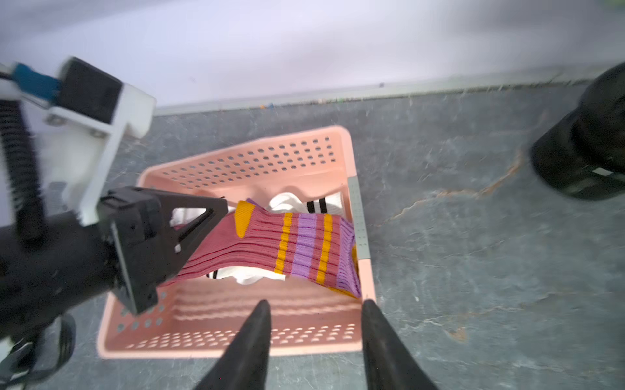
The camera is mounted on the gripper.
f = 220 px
Prompt: How far left or right of the fingertips is the maroon socks at (257, 236)? No need to be exact.
Response: 7 cm to the left, more or less.

Prompt: How far forward until the jaws are level with the maroon socks at (257, 236)? No need to be exact.
Response: Estimated 16 cm.

Prompt: how much do we shift the wrist sideways to center the fingers on the pink basket at (236, 158)
No need to be exact.
Response: 11 cm to the left or so.

Prompt: How far should the end effector advance along its axis to be level with the pink basket at (236, 158)? No need to be exact.
Response: Estimated 22 cm.

